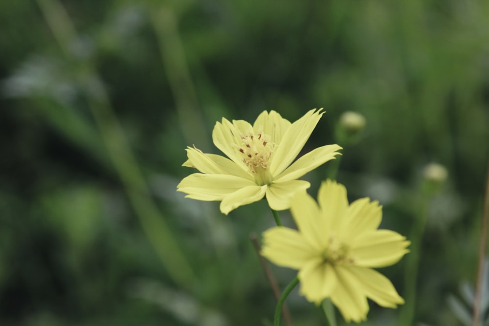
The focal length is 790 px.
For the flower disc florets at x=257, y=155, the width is 1.1 centimeters.
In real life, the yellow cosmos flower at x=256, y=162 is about 5.3 centimeters long.
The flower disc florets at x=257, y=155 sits 25.7 centimeters from the camera.
